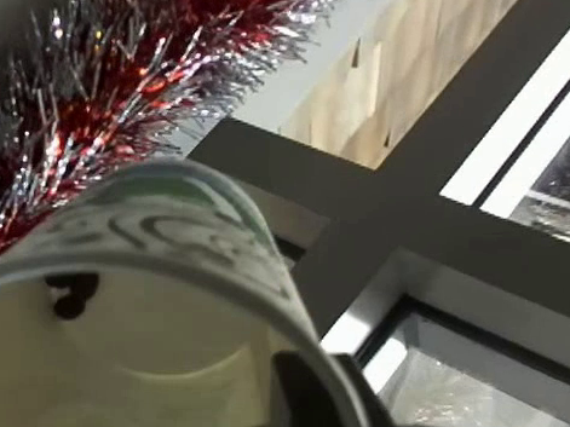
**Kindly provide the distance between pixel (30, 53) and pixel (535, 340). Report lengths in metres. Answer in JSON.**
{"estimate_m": 0.308}

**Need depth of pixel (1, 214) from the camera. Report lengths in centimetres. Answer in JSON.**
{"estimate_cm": 29.3}

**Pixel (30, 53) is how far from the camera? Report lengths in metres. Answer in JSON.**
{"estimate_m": 0.319}

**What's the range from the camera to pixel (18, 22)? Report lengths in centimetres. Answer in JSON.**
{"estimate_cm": 31.4}

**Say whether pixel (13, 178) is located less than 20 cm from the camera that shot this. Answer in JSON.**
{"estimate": false}

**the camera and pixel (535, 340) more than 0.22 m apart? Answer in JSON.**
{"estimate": true}

